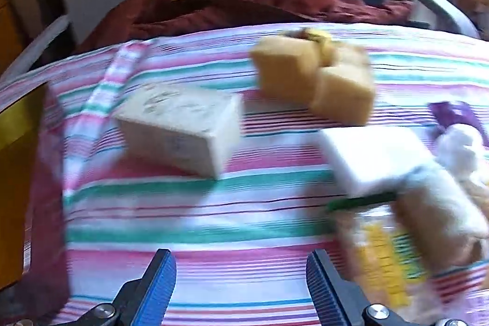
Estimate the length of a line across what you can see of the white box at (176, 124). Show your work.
Real size ≈ 7.1 cm
Edge pixels: (169, 165), (185, 84)
Size in the image = √((185 - 169)² + (165 - 84)²) = 83 px
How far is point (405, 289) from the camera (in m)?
0.143
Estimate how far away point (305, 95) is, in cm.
26.0
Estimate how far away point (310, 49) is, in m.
0.245
